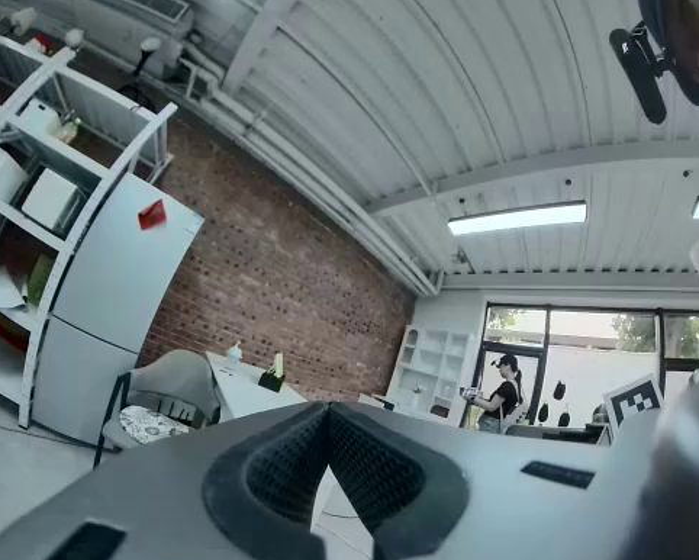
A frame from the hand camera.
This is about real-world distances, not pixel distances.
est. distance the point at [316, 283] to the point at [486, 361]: 2.79 m.
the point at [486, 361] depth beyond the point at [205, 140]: 1.41 m.
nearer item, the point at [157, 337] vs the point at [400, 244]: The point at [157, 337].
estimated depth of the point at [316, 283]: 2.40 m.
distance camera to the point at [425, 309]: 3.75 m.
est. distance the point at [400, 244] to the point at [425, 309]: 1.29 m.
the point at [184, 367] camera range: 0.96 m.
